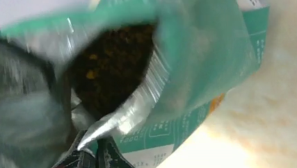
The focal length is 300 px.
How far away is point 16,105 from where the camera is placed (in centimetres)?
14.6

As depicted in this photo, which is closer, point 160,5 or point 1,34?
point 1,34

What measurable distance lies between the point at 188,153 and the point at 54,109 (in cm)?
31.4

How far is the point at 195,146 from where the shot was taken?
43.3 centimetres

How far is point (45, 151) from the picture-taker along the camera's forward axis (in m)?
0.157

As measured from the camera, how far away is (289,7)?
0.390 m

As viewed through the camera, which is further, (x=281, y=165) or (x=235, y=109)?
(x=235, y=109)

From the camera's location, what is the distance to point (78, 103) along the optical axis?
17.1 cm

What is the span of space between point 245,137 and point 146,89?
283mm

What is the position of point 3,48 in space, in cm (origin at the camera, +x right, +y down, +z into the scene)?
(-5.9, -1.4, 11.5)

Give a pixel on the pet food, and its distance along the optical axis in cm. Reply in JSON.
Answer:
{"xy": [112, 69], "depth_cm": 17.9}

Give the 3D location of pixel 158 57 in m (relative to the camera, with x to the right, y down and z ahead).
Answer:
(0.004, -0.012, 0.144)

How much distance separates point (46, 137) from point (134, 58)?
68mm

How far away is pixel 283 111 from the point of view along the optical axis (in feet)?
1.209

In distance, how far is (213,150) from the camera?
0.415 metres

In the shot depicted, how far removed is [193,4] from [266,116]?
0.854 ft

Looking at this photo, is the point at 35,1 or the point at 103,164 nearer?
the point at 103,164

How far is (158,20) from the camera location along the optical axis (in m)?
0.144
